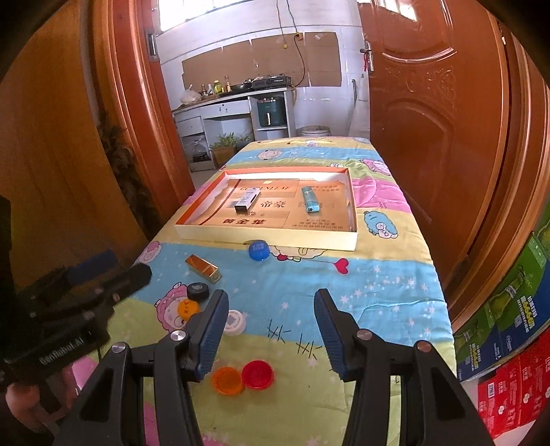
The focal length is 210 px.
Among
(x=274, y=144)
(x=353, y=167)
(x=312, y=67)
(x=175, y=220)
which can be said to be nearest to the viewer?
(x=175, y=220)

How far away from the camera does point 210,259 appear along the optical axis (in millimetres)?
316

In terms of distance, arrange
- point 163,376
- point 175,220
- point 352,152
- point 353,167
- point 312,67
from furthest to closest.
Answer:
point 312,67 > point 352,152 > point 353,167 > point 175,220 > point 163,376

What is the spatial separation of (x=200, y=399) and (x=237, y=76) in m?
2.567

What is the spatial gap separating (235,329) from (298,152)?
0.584 metres

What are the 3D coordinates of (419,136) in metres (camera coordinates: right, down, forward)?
(0.560, -0.395, 0.587)

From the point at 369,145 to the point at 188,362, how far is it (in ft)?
2.587

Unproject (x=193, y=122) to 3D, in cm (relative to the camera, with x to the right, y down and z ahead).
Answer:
(-79.6, -117.7, 176.6)

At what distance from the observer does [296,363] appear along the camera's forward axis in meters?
0.185

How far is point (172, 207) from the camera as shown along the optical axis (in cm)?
46.4

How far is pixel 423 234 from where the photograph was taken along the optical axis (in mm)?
703

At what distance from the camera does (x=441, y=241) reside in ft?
1.901

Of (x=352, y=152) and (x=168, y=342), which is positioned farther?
(x=352, y=152)

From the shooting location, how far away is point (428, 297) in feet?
0.680

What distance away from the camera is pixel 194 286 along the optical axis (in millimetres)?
259

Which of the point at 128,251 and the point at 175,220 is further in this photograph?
the point at 175,220

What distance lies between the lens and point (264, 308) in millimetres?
240

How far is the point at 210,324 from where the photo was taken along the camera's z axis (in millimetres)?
86

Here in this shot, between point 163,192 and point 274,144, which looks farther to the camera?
point 274,144

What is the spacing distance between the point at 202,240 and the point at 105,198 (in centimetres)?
20.2

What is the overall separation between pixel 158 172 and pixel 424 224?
0.911 metres

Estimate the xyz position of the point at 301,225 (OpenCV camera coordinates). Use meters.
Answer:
(0.045, -0.022, 0.324)

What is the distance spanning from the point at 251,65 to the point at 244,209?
2.226 metres
